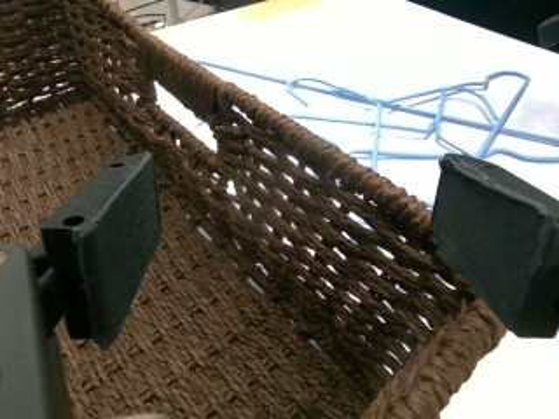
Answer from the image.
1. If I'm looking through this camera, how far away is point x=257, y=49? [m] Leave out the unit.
0.465
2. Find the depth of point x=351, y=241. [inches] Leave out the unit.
6.1
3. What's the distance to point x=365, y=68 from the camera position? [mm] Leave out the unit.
450
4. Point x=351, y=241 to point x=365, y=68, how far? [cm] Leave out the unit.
35.4
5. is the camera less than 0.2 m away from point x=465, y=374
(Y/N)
Y
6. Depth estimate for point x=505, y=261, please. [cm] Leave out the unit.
8.0
